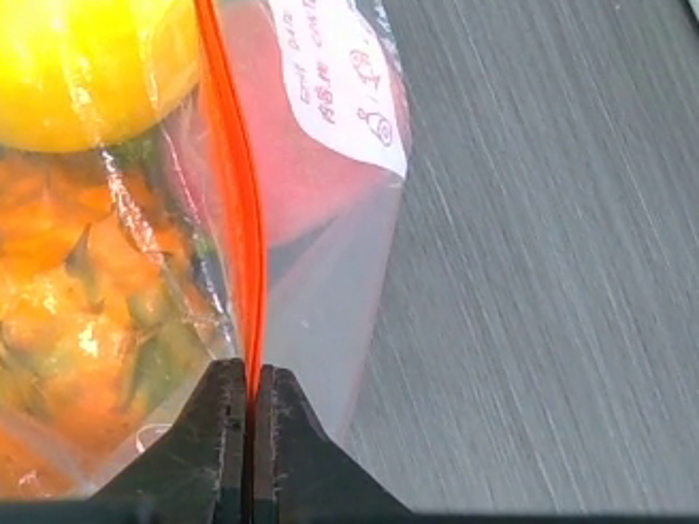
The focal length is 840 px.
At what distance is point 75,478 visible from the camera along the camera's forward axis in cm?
19.2

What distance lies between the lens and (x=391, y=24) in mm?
442

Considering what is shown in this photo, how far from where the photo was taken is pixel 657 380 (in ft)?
1.481

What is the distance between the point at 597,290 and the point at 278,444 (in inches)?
14.76

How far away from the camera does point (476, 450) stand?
0.404 meters

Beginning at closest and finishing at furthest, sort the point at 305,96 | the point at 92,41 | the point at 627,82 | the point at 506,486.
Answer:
the point at 92,41 → the point at 305,96 → the point at 506,486 → the point at 627,82

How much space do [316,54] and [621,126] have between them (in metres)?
0.313

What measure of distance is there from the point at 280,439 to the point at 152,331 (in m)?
0.094

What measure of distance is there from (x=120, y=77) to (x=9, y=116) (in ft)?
0.092

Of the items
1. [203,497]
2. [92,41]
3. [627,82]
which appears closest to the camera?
[203,497]

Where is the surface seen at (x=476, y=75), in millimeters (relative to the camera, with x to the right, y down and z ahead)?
(66, -99, 454)

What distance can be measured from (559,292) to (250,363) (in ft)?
1.079

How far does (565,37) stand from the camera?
0.483 meters

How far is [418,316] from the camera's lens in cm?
40.9

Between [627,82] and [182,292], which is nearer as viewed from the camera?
[182,292]

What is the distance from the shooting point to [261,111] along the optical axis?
0.193 metres

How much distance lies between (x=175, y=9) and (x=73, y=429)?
99 mm

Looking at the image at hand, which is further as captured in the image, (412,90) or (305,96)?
(412,90)

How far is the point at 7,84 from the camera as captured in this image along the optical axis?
0.595 feet

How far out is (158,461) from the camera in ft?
0.313

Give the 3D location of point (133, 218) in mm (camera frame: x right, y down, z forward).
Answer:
(-51, -10, 191)

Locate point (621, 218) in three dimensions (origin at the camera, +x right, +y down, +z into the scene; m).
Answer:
(0.145, -0.023, 0.467)

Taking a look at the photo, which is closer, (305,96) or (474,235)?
(305,96)
